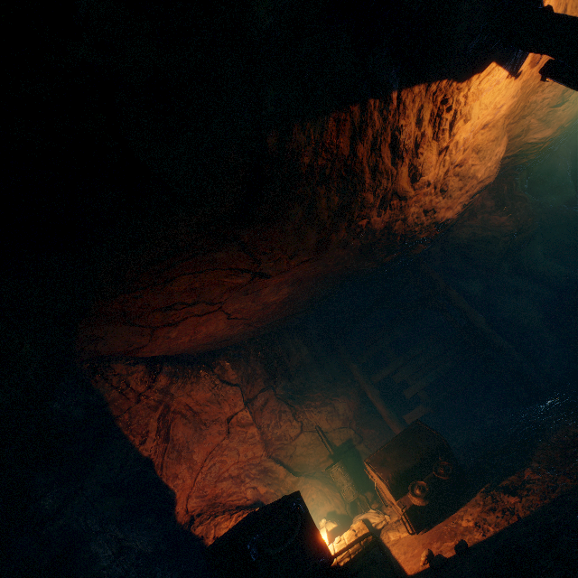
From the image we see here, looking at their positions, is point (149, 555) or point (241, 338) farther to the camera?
point (241, 338)

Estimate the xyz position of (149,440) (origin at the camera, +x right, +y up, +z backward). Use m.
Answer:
(-2.91, -3.16, -6.04)

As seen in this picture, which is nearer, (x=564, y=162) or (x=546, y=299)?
(x=546, y=299)

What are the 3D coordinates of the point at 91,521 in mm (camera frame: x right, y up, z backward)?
(-3366, -3967, -4930)

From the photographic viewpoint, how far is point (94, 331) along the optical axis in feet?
14.4

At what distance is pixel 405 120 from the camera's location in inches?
157

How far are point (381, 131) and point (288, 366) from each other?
7.37 metres

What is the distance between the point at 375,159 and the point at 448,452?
18.0ft

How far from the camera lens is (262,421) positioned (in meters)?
8.62

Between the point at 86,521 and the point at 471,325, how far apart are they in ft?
30.0

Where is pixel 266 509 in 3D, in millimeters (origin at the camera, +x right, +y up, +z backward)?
(-337, -3364, -4402)

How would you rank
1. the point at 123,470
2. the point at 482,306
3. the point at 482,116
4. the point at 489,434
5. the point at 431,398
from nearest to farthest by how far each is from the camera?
the point at 482,116
the point at 123,470
the point at 489,434
the point at 431,398
the point at 482,306

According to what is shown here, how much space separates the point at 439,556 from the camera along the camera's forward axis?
13.0ft

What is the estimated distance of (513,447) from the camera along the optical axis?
17.7ft

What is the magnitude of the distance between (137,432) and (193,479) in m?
2.11

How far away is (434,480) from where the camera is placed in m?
5.07

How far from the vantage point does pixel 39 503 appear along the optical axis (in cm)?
448

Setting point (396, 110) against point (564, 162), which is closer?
point (396, 110)

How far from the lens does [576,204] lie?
31.5 ft

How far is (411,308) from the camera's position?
8250 mm

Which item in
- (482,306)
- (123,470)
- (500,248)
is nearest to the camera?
(123,470)

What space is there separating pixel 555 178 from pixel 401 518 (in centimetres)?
1097

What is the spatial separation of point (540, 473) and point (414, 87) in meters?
5.79
